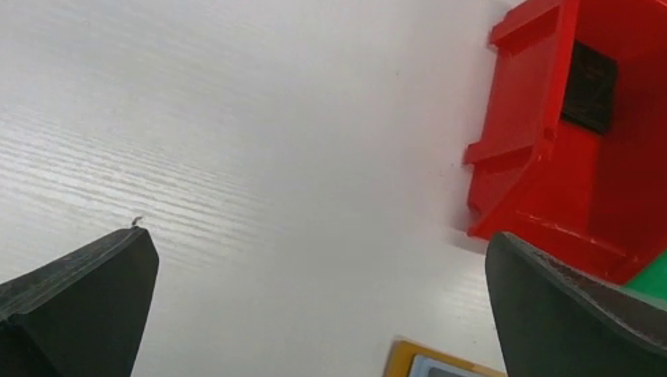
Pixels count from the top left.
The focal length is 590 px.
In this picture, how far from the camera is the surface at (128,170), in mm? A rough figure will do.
308 mm
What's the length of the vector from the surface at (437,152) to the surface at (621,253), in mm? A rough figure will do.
131 mm
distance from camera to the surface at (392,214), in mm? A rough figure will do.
360 mm
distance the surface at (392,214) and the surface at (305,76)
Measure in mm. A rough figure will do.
100 mm
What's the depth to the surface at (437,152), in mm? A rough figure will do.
377 mm
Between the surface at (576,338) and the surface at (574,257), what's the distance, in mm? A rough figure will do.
294 mm
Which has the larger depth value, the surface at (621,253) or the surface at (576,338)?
the surface at (621,253)
